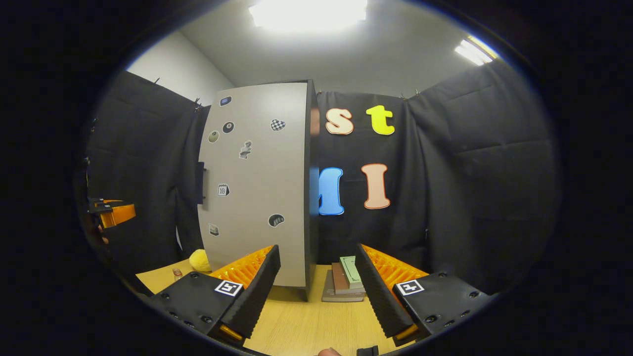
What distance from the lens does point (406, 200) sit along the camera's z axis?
890 millimetres

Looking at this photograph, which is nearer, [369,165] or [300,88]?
[300,88]

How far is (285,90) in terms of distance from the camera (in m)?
0.462

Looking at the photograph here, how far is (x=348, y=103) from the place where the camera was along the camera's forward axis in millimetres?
1032

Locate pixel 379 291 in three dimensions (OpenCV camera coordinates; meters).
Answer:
(0.039, 0.077, 0.070)

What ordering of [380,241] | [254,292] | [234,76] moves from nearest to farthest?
1. [254,292]
2. [380,241]
3. [234,76]

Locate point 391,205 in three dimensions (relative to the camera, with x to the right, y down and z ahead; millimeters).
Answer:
(486, 180, 943)

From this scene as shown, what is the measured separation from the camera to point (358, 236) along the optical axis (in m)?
0.934

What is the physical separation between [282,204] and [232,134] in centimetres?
29.2

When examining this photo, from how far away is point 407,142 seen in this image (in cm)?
93.5

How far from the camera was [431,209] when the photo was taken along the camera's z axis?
71.8 centimetres

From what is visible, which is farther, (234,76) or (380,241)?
(234,76)

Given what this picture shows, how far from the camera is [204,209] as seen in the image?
0.392 meters

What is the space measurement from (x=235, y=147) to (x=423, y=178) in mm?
1006

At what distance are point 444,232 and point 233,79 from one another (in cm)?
328.9

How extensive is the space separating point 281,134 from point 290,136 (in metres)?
0.029

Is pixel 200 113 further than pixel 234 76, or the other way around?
pixel 234 76

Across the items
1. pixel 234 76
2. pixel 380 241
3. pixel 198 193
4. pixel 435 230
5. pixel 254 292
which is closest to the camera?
pixel 254 292

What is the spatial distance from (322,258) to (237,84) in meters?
3.036

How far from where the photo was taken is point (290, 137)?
467 millimetres

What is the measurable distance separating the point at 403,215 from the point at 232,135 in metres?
1.026

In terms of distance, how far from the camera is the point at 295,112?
0.469 metres

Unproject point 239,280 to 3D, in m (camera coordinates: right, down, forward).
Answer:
(-0.049, 0.069, 0.071)
